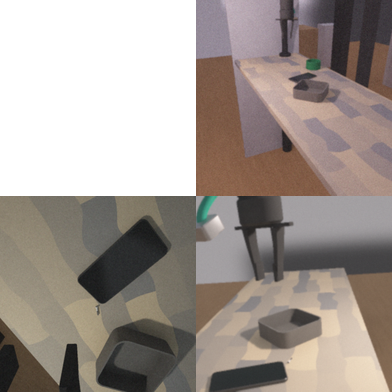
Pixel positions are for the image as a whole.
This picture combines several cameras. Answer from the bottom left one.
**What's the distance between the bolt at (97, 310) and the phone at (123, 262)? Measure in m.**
0.111

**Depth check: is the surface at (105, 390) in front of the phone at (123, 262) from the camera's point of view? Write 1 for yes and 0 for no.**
0

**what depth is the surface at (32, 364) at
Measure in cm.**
163.2

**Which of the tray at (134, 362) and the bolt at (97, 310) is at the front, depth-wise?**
bolt

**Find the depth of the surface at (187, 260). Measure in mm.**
312

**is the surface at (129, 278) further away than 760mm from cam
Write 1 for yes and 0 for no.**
0

